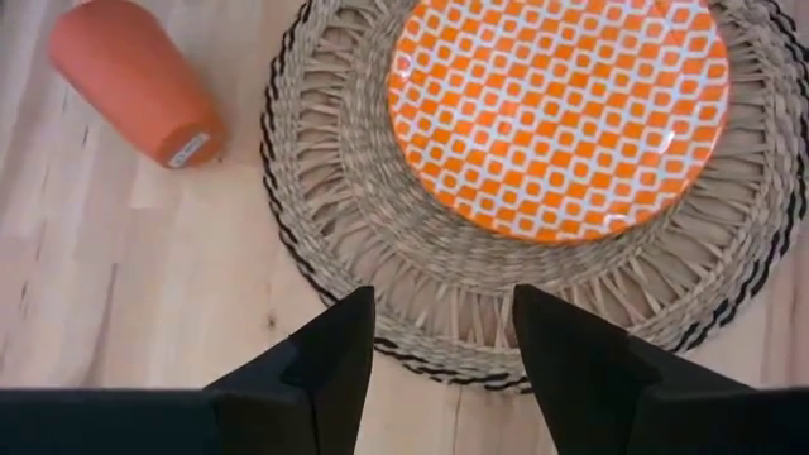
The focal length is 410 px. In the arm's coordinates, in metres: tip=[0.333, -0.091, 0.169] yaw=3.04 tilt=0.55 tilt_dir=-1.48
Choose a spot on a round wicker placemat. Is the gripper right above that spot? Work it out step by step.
Round wicker placemat: pixel (379, 272)
Going straight down, the gripper lands at: (453, 308)
Offset right in the picture ≈ -0.051 m
Offset up in the picture ≈ 0.025 m
Picture right, in the arm's axes = (cos(yaw), sin(yaw)) = (cos(3.04), sin(3.04)) = (-0.995, 0.101)
Picture up, in the arm's axes = (-sin(yaw), cos(yaw)) = (-0.101, -0.995)
Move = offset right × picture right + offset up × picture up = -0.051 × (-0.995, 0.101) + 0.025 × (-0.101, -0.995) = (0.048, -0.030) m
Target = tip + move = (0.333, -0.091) + (0.048, -0.030) = (0.381, -0.121) m
Distance to move = √(0.048² + (-0.030)²) = 0.057 m
Lined up (within 0.02 m)? 0.057 ≥ 0.02, so no
